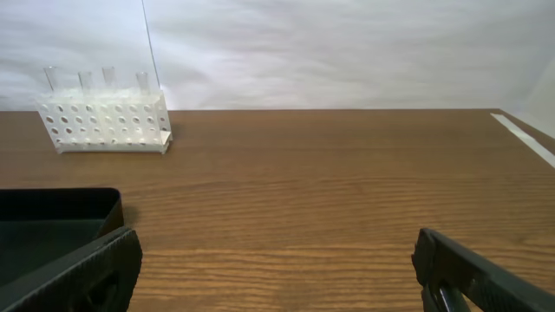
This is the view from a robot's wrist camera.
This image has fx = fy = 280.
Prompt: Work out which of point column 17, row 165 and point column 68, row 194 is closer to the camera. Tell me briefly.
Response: It looks like point column 68, row 194 is nearer.

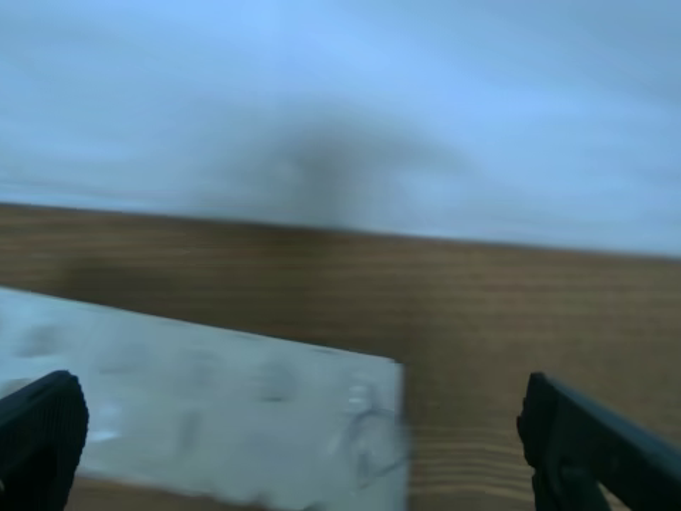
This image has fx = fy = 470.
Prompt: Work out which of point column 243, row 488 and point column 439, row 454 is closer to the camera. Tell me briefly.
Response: It looks like point column 243, row 488 is nearer.

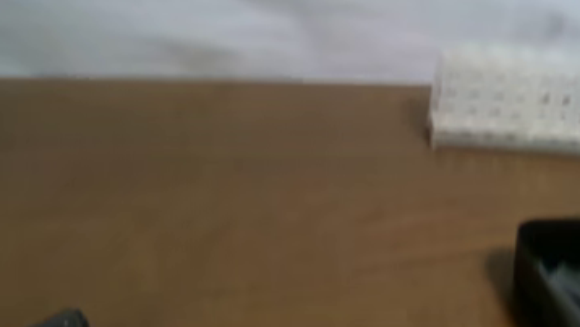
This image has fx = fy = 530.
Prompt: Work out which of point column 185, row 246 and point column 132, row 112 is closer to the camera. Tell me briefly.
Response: It looks like point column 185, row 246 is nearer.

